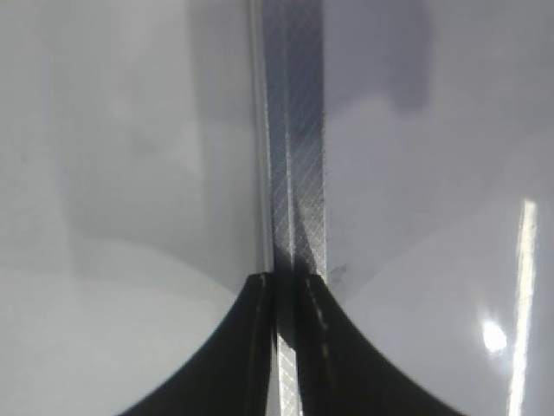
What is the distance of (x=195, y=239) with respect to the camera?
0.13 meters

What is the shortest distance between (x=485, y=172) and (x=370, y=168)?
41 mm

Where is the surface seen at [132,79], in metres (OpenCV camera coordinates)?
(-0.039, -0.030, 0.114)

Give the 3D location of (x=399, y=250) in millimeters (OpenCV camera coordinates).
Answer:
(41, 19, 142)

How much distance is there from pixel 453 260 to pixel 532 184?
3.8 centimetres

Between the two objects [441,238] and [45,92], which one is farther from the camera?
[441,238]

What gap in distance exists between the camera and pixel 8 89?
10.8cm

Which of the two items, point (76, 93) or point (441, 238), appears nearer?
point (76, 93)

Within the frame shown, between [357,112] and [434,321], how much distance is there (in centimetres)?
7.9

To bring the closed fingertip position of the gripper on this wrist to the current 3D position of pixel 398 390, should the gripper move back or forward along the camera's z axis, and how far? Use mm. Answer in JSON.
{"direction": "back", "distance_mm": 53}

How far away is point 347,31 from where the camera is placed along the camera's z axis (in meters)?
0.12

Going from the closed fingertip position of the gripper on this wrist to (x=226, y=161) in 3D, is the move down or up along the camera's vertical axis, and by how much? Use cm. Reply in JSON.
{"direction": "up", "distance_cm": 4.5}

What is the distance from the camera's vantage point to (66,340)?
0.13 m

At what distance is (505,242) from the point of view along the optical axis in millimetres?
150

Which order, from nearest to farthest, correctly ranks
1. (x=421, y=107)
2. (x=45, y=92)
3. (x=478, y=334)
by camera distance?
(x=45, y=92) → (x=421, y=107) → (x=478, y=334)

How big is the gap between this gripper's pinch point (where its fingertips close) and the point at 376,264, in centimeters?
3.9

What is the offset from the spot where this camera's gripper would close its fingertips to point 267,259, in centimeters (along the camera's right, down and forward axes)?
(-0.6, -1.5, 1.4)

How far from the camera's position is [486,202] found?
0.14 meters

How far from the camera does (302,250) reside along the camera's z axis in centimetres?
13.0

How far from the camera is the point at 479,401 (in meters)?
0.16

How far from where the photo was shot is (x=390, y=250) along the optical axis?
0.463 ft

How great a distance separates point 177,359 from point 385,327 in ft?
0.23

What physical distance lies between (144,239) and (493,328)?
0.418 ft

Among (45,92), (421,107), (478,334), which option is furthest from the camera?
(478,334)

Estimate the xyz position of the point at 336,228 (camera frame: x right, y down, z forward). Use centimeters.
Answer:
(1.9, 1.1, 13.5)

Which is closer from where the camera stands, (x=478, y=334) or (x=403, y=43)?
(x=403, y=43)
